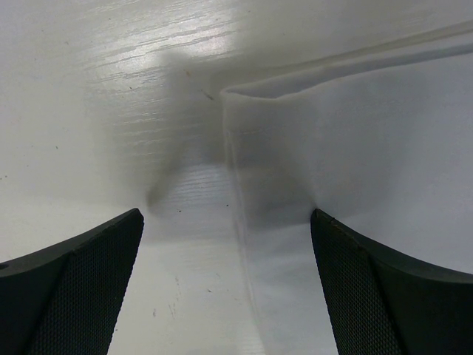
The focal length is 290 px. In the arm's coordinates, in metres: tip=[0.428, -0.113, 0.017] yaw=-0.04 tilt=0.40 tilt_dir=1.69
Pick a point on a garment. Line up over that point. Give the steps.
Garment: at (355, 133)
Where the gripper would land: (225, 208)
Gap right in the picture ≈ 0.058 m
Gap up in the picture ≈ 0.043 m
Picture right, in the arm's axes = (cos(yaw), sin(yaw)) = (cos(-0.04), sin(-0.04)) = (0.999, -0.040)
Picture up, in the arm's axes = (-sin(yaw), cos(yaw)) = (0.040, 0.999)
Move = gap right × picture right + gap up × picture up = 0.058 × (0.999, -0.040) + 0.043 × (0.040, 0.999) = (0.060, 0.041) m
Target = tip + move = (0.428, -0.113) + (0.060, 0.041) = (0.488, -0.072) m
Length of the move = √(0.060² + 0.041²) = 0.073 m
Lined up already (within 0.02 m)? 0.073 ≥ 0.02, so no
